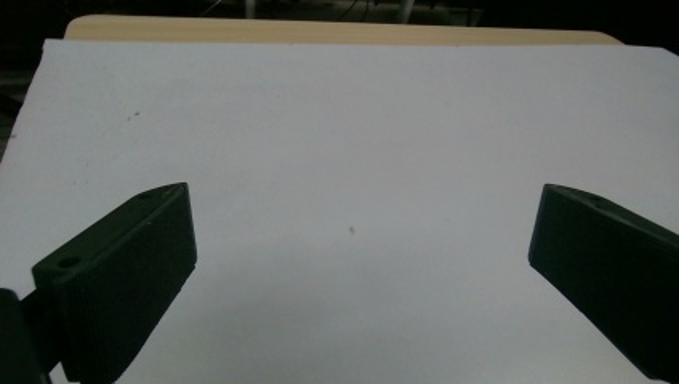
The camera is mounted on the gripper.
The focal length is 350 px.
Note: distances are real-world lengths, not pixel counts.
Euclidean distance the spot at (429, 84) to the spot at (569, 258): 0.284 m
Euclidean distance the spot at (383, 50) to the spot at (514, 277): 0.266 m
depth to the spot at (514, 277): 0.203 m
the spot at (138, 128) to the spot at (527, 60) dist: 0.424 m
farther object (the spot at (569, 258) | the spot at (383, 50)): The spot at (383, 50)
depth reading for the spot at (429, 84): 0.338 m
viewer distance to the spot at (397, 39): 0.434 m
